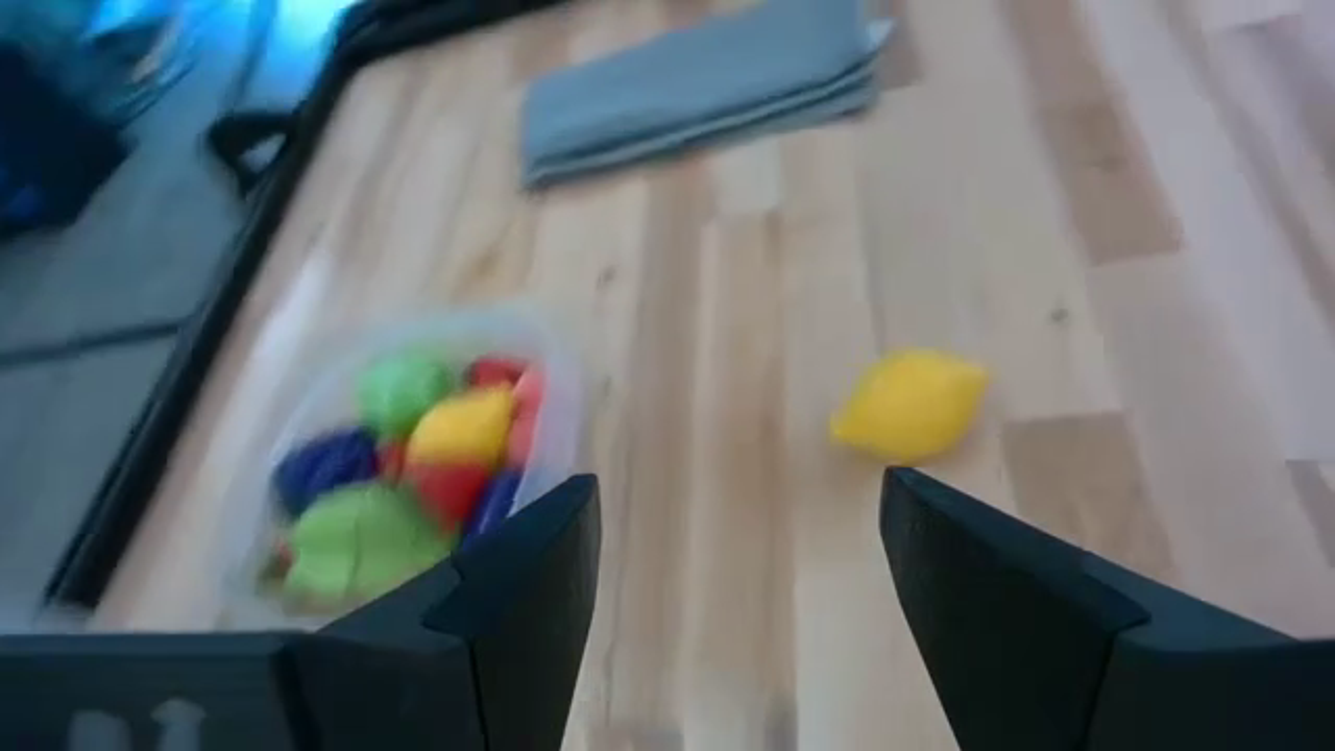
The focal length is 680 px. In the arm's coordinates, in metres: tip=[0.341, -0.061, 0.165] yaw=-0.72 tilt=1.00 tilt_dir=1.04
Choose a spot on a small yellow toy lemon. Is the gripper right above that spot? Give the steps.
Small yellow toy lemon: pixel (906, 416)
Going straight down, the gripper lands at: (835, 701)
Offset right in the picture ~ 0.043 m
Offset up in the picture ~ 0.094 m
Picture right, in the arm's axes = (cos(yaw), sin(yaw)) = (cos(-0.72), sin(-0.72)) = (0.752, -0.659)
Picture up, in the arm's axes = (-sin(yaw), cos(yaw)) = (0.659, 0.752)
Move = offset right * picture right + offset up * picture up = 0.043 * (0.752, -0.659) + 0.094 * (0.659, 0.752) = (0.094, 0.042) m
Goal = tip + move = (0.341, -0.061) + (0.094, 0.042) = (0.435, -0.019) m
Length of the move = sqrt(0.094**2 + 0.042**2) = 0.103 m
Lined up (within 0.02 m)? 0.103 >= 0.02, so no
